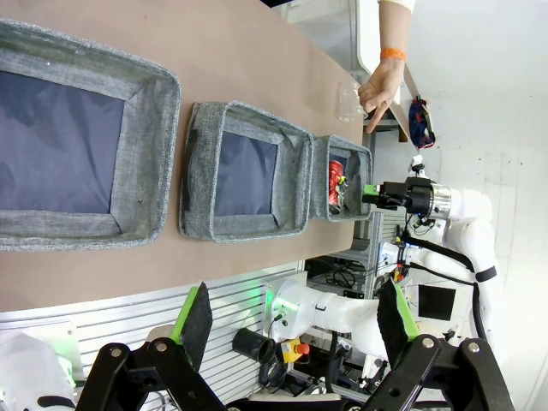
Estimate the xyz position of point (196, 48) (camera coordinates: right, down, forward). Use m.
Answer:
(-0.141, -0.280, 0.475)

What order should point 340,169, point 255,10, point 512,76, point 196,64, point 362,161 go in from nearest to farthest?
point 196,64, point 255,10, point 340,169, point 362,161, point 512,76

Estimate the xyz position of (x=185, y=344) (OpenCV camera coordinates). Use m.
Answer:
(-0.035, 0.050, 0.106)

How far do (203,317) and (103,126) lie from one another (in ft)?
1.135

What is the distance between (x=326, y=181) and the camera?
0.742 m

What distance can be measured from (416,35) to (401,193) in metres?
2.150

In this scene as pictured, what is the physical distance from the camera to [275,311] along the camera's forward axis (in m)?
0.957

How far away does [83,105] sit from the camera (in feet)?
1.093

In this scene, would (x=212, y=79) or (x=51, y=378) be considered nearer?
(x=51, y=378)

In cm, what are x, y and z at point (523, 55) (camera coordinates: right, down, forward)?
(205.5, -130.0, 175.6)

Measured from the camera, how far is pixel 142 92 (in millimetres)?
389

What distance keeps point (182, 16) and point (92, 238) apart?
38.2 cm

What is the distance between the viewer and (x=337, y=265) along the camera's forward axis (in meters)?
2.313

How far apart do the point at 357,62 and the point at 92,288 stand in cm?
120.9

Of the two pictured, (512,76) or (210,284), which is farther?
(512,76)

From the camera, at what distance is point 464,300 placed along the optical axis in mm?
2943

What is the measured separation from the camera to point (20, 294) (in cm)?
28.7

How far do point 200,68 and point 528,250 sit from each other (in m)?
3.544

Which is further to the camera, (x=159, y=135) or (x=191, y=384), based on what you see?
(x=159, y=135)

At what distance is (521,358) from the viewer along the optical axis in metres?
2.456

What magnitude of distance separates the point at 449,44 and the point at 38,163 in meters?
2.800

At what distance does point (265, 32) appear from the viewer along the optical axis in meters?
0.608

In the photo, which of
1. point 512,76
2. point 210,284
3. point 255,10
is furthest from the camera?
point 512,76
